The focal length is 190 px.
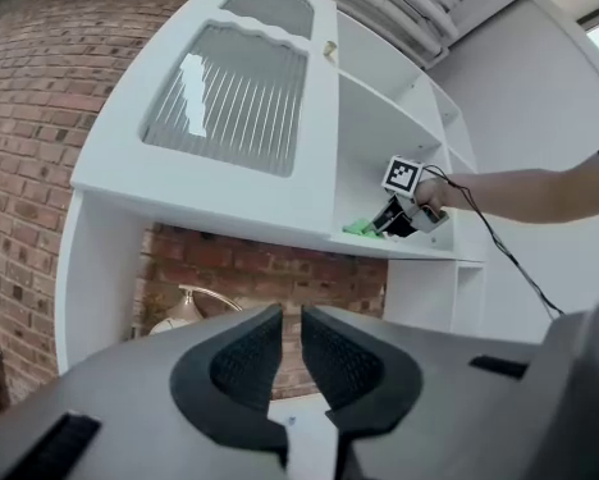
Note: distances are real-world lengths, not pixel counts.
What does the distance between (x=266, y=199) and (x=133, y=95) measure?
203 millimetres

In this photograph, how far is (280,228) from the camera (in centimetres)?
21.3

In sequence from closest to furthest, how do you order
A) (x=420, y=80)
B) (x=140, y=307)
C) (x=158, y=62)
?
(x=158, y=62), (x=140, y=307), (x=420, y=80)

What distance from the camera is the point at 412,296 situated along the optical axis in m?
0.531

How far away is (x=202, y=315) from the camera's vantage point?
304 mm

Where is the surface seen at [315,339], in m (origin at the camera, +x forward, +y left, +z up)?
(0.105, -0.009, -0.057)

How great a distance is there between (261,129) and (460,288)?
0.825 m

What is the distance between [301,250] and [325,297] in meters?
0.177

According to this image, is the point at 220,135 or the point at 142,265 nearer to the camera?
the point at 220,135

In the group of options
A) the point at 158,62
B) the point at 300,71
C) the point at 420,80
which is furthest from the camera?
the point at 420,80

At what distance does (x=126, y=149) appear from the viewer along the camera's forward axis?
14.1cm

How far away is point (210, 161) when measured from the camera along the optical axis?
180mm

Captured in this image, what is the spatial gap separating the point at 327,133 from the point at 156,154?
0.704 feet

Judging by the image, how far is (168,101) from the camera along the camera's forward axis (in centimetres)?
16.3

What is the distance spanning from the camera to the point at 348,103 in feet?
1.193

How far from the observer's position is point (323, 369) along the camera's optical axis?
0.332 ft

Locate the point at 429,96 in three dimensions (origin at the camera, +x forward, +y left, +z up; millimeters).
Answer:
(473, -449, 465)

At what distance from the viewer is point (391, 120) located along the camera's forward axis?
401 mm

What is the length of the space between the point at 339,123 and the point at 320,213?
1.135 feet

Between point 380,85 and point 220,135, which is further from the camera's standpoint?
point 380,85

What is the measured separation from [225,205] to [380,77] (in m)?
0.755

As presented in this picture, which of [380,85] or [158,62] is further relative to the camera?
[380,85]

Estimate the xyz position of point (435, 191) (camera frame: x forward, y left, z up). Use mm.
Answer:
(337, -276, 90)
